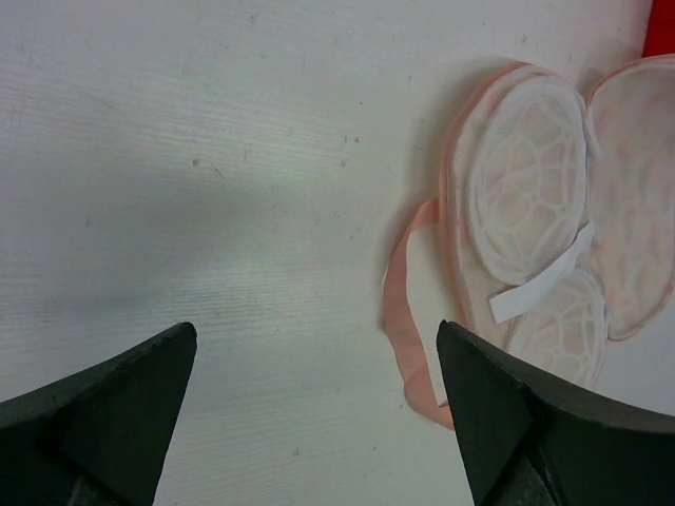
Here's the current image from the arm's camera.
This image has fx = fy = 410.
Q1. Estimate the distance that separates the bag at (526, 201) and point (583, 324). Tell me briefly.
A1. Approximately 15.3 cm.

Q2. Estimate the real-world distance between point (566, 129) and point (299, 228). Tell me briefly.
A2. roughly 23.0 cm

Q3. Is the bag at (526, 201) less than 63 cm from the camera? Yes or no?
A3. Yes.

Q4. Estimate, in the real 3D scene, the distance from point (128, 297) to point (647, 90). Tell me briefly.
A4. Straight line: 48.3 cm.

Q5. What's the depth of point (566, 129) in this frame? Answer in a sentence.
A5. The depth is 31.6 cm.

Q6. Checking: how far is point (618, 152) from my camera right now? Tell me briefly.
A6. Depth: 39.2 cm.

